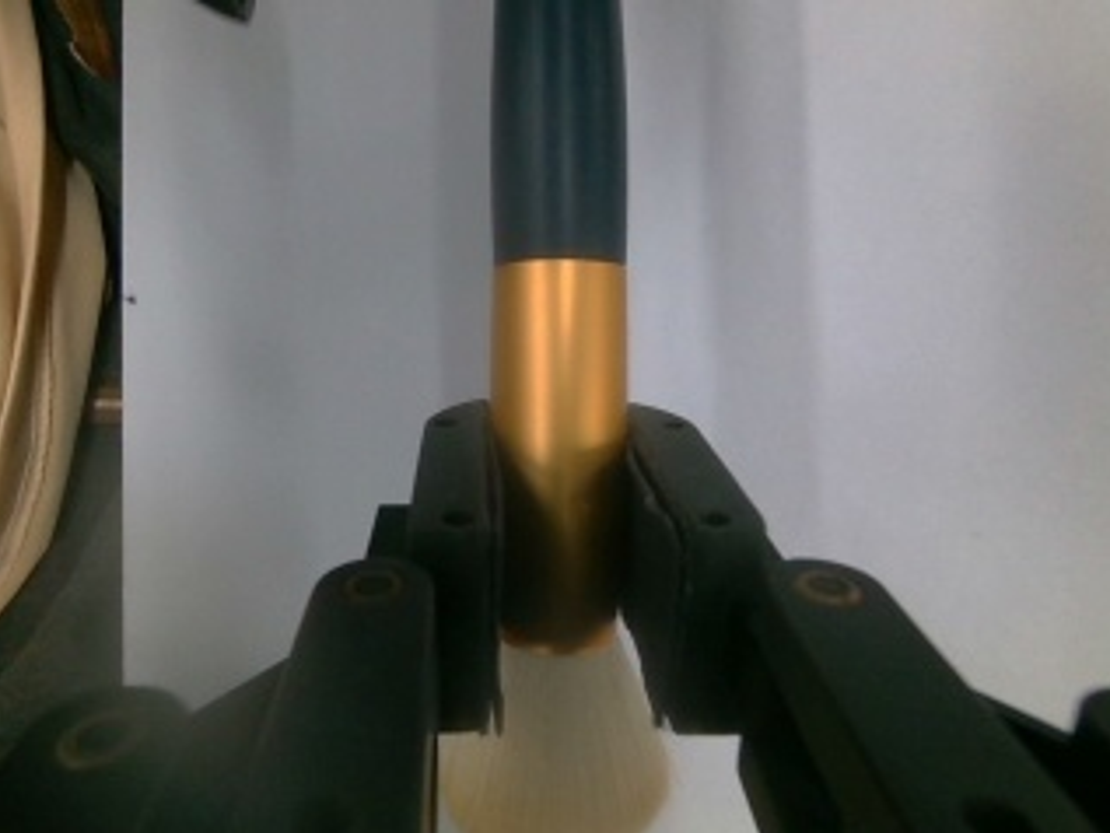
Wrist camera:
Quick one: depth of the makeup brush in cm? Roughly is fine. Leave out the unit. 8
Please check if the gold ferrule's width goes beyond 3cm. No.
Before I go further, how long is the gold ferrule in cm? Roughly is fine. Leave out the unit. 4
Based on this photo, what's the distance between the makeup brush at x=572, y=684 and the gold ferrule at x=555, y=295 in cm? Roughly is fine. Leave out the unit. 4
